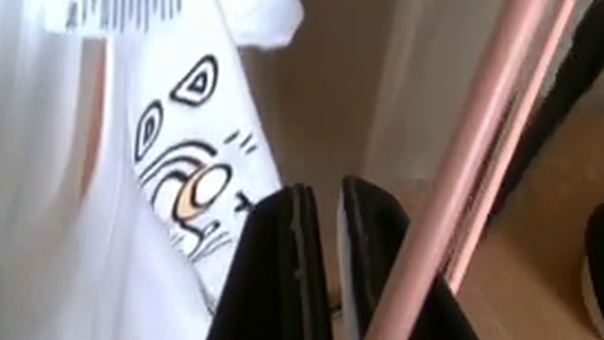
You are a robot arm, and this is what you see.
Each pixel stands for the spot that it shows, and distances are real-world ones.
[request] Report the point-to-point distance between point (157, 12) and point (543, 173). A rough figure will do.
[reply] 125 centimeters.
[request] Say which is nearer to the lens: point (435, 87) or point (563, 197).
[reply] Point (435, 87).
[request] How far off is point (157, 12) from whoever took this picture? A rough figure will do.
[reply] 23 centimeters.
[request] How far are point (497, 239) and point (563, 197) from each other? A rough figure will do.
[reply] 16 centimeters.
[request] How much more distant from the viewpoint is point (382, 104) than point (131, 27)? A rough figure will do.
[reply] 67 centimeters.
